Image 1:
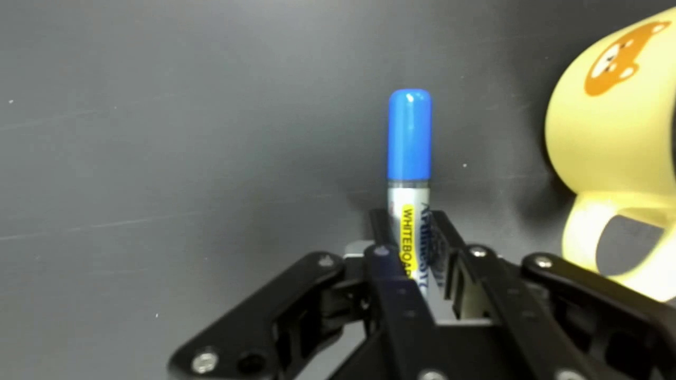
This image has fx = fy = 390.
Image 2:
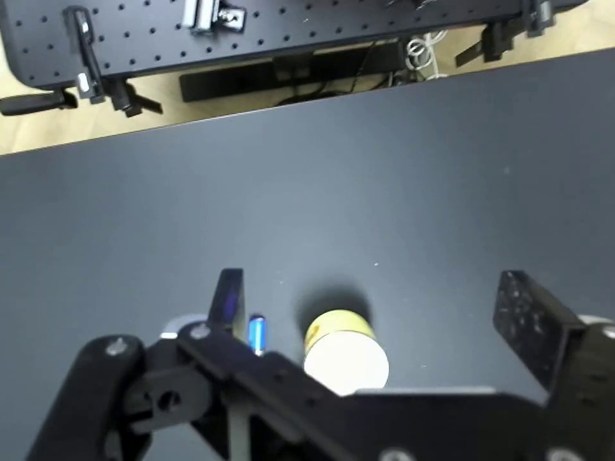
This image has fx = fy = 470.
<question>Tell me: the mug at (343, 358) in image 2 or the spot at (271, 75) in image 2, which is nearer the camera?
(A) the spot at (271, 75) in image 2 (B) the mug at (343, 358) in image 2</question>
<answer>B</answer>
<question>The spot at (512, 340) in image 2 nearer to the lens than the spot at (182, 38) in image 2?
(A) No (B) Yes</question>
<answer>B</answer>
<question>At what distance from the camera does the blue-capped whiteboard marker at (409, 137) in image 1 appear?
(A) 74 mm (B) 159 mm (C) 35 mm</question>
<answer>B</answer>
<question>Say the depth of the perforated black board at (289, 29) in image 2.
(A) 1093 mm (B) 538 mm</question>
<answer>B</answer>
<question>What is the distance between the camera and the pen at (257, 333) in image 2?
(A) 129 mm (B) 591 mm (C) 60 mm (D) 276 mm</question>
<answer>B</answer>
